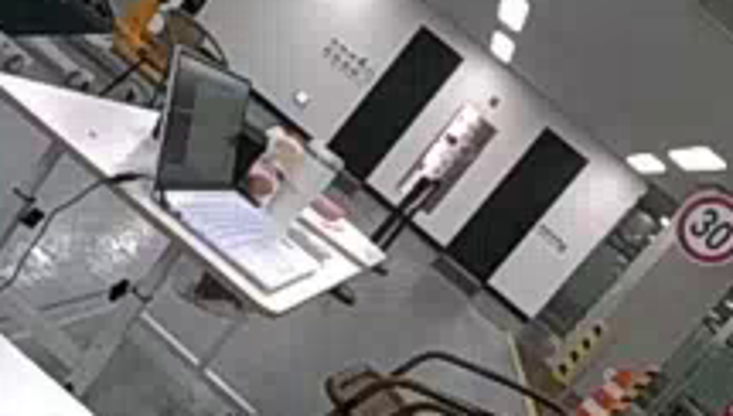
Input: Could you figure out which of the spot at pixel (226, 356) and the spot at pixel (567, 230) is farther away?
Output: spot at pixel (567, 230)
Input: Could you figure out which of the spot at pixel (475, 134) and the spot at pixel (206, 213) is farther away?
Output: spot at pixel (475, 134)
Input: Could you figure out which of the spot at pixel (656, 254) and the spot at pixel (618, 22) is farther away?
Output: spot at pixel (656, 254)
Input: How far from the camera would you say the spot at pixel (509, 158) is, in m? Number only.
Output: 8.19
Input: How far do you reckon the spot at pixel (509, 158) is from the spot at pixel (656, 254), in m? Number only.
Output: 1.85
